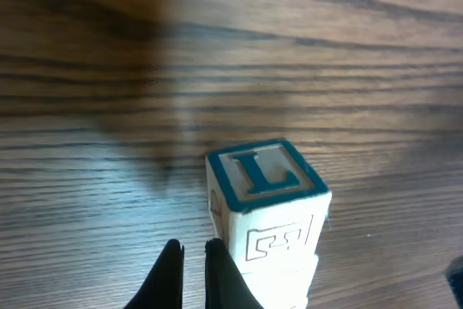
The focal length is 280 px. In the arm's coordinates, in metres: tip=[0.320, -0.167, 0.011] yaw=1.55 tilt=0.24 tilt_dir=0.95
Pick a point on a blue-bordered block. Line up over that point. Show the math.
Blue-bordered block: pixel (270, 196)
Going straight down, the gripper lands at: (178, 211)
Error right in the picture ≈ 0.022 m
Error up in the picture ≈ 0.028 m
Picture right, in the arm's axes = (cos(yaw), sin(yaw)) = (cos(1.55), sin(1.55)) = (0.021, 1.000)
Picture up, in the arm's axes = (-sin(yaw), cos(yaw)) = (-1.000, 0.021)
Move = error right × picture right + error up × picture up = 0.022 × (0.021, 1.000) + 0.028 × (-1.000, 0.021) = (-0.028, 0.023) m
Target = tip + move = (0.320, -0.167) + (-0.028, 0.023) = (0.292, -0.144) m
Length of the move = √((-0.028)² + 0.023²) = 0.036 m
Already lined up (within 0.02 m)? 0.036 ≥ 0.02, so no
